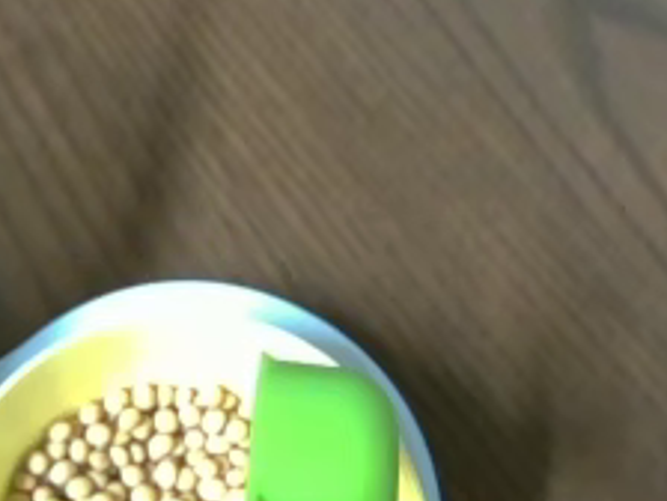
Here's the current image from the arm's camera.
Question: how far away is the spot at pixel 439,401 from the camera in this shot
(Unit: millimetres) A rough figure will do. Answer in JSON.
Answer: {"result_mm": 323}

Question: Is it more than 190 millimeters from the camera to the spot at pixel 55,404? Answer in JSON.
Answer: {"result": true}

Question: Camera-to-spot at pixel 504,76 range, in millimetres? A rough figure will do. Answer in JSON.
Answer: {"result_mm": 372}

